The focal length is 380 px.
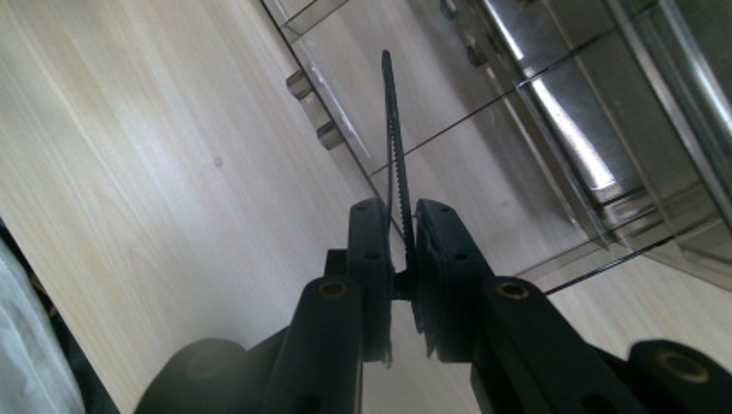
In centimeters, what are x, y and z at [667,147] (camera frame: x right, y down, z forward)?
(8.6, -1.7, 10.5)

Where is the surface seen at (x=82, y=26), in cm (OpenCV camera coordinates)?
(-16.4, -10.5, 21.6)

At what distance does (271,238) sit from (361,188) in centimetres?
6.0

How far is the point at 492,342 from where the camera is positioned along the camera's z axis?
0.066 m

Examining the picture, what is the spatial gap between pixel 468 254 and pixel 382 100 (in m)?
0.134

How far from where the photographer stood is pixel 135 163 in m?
0.222

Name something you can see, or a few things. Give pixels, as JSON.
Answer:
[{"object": "thin toothed strip", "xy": [392, 138]}]

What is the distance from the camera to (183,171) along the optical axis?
0.718ft

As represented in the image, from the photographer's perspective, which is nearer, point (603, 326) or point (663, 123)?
point (663, 123)

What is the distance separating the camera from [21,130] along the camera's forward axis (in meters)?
0.230

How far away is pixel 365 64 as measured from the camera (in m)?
0.196

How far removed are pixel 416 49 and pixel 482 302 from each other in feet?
0.511

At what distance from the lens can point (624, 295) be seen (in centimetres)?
19.3

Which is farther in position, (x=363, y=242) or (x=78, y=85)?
(x=78, y=85)

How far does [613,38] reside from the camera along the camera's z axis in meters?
0.100

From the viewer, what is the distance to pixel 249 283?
223 millimetres

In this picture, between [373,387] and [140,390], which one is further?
[140,390]

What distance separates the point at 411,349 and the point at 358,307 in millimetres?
162
